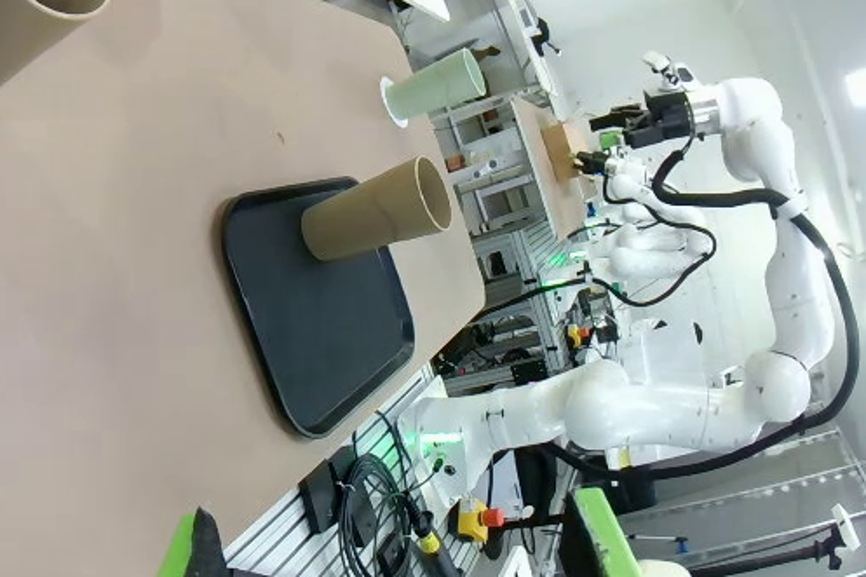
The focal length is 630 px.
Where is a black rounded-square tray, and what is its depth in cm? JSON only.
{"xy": [331, 332], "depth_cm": 73.4}
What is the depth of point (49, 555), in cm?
37.5
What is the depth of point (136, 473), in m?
0.457
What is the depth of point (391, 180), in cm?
65.0
